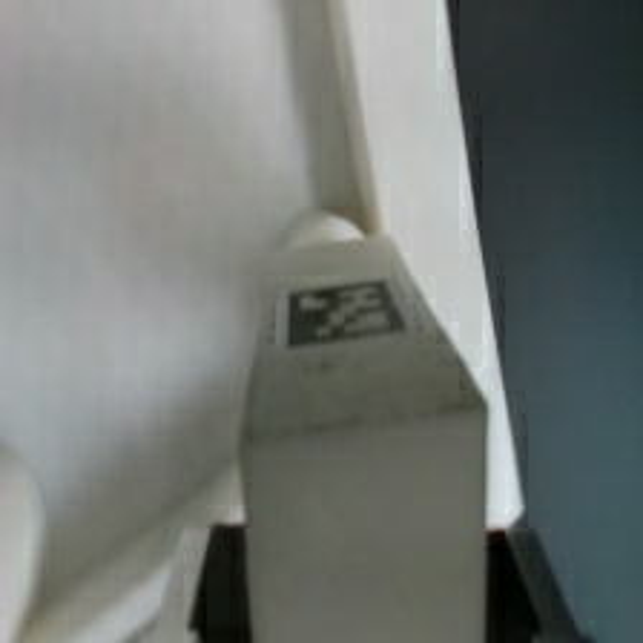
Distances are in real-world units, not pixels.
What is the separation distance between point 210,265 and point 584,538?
15.8cm

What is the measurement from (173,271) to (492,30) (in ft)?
0.383

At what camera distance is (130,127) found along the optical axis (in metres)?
0.140

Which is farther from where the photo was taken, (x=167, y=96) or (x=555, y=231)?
(x=555, y=231)

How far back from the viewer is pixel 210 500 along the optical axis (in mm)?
155

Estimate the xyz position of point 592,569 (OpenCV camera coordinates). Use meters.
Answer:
(0.109, 0.058, 0.186)

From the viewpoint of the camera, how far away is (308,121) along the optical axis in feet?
0.486

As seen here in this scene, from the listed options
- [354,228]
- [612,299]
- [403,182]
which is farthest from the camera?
[612,299]

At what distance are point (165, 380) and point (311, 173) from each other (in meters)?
0.062

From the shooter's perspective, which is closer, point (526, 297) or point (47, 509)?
point (47, 509)

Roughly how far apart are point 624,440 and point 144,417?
0.599ft

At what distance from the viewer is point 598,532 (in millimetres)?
185

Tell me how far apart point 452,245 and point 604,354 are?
0.087 m

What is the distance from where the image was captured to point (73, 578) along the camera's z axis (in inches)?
5.93

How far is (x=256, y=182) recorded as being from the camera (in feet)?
0.484

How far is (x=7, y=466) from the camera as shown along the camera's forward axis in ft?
0.461

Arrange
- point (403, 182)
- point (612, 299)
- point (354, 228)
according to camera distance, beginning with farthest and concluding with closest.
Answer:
point (612, 299), point (354, 228), point (403, 182)

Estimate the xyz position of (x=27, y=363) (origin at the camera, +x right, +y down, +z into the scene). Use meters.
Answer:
(-0.093, 0.008, 0.142)

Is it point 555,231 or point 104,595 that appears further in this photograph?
point 555,231

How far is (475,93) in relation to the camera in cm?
15.8

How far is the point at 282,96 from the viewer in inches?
5.75

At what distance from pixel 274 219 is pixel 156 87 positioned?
1.66 inches

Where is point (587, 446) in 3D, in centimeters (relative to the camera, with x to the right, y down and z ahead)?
(10.3, 2.9, 18.0)
